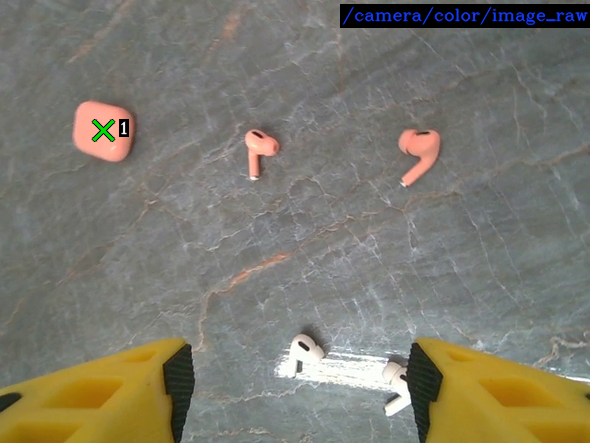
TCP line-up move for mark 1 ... left by 0.158 m, up by 0.010 m
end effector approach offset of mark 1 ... 0.223 m
